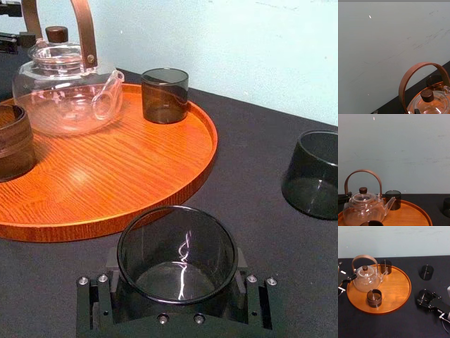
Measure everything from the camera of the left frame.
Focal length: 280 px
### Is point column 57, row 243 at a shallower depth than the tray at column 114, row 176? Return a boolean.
True

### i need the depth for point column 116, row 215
Estimated at 22.7 cm.

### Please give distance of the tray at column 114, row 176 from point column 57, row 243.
It's about 9.5 cm.

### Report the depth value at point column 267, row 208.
About 26.6 cm.

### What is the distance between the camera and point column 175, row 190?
Looks like 25.8 cm.

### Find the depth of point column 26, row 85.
The depth is 33.2 cm.

